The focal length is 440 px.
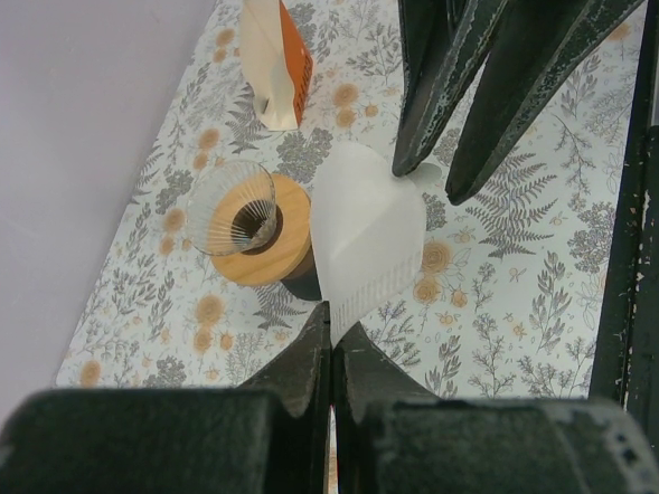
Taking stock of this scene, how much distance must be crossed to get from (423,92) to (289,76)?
0.52m

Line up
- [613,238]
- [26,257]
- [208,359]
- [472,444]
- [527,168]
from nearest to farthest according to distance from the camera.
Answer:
1. [472,444]
2. [613,238]
3. [527,168]
4. [208,359]
5. [26,257]

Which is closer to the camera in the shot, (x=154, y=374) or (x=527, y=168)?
(x=527, y=168)

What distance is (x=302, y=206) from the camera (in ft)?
1.41

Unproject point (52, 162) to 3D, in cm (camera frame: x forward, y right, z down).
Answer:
(63.8, -40.0, -12.2)

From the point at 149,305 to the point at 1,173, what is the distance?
0.842ft

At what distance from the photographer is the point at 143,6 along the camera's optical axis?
736 millimetres

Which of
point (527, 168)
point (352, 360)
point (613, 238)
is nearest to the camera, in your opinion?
point (352, 360)

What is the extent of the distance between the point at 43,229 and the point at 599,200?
727 mm

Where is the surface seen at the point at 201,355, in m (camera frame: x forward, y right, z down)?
(0.590, -0.172, 0.147)

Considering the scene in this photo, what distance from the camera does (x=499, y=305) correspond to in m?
0.47

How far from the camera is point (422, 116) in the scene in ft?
0.38

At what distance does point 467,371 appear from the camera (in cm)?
45.7

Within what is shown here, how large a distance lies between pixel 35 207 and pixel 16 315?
0.510 feet

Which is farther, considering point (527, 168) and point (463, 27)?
point (527, 168)

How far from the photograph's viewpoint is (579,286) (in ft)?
1.46

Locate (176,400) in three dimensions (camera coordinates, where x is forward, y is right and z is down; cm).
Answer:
(3.4, -1.2, 1.2)

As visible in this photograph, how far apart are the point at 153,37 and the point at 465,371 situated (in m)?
0.73

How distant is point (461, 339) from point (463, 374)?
0.04 meters

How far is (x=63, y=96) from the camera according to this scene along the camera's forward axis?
0.64 meters

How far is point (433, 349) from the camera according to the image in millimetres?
479

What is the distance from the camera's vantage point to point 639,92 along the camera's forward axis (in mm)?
488
